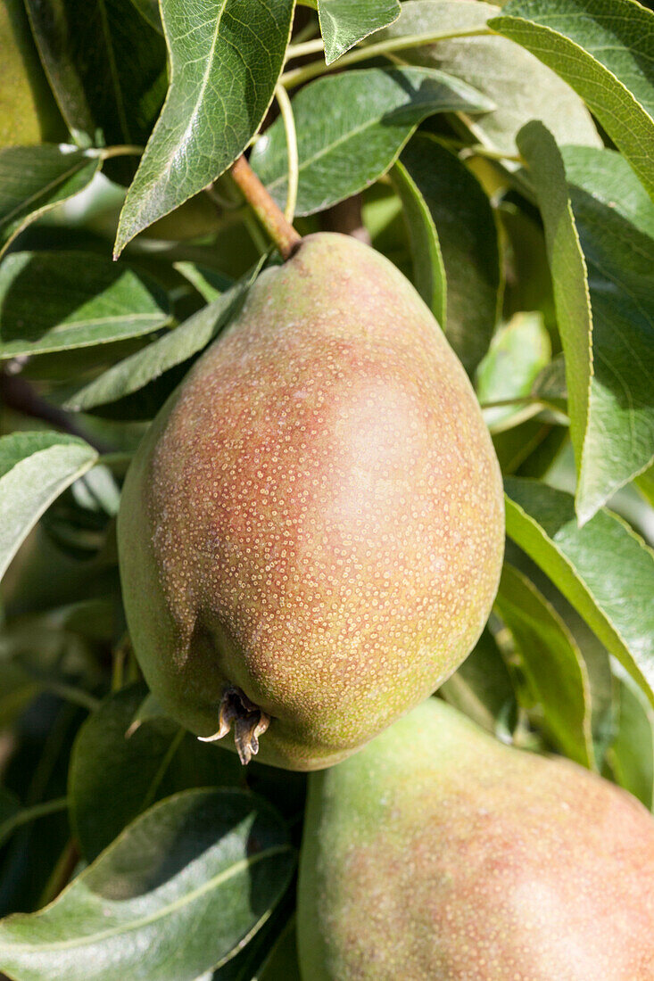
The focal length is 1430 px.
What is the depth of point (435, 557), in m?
0.243
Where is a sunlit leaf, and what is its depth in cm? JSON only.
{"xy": [354, 130], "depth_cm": 30.2}
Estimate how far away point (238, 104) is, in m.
0.256
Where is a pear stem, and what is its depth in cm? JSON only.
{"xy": [265, 208], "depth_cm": 28.4}
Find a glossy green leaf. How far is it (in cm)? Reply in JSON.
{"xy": [459, 245], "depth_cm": 32.3}
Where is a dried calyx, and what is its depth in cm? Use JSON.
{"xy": [242, 723], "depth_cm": 24.8}
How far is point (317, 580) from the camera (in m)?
0.236
